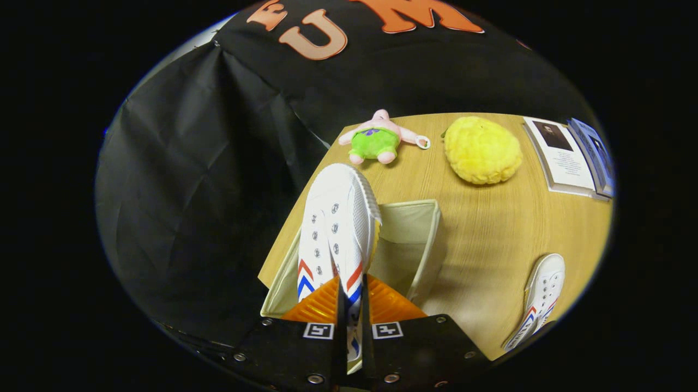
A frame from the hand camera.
[INFO] more distant: the wooden table located at [490, 228] or the white shoe located at [338, 217]: the wooden table
[INFO] range offset the pink plush toy located at [377, 139] behind the yellow plush located at [481, 150]: 203 mm
[INFO] camera-to-pixel [460, 265] distance: 258 mm
[INFO] lens-to-pixel [300, 116] distance: 920 mm
[INFO] pixel [447, 97] camera depth: 477 mm
[INFO] pixel [253, 103] distance from lens: 730 mm
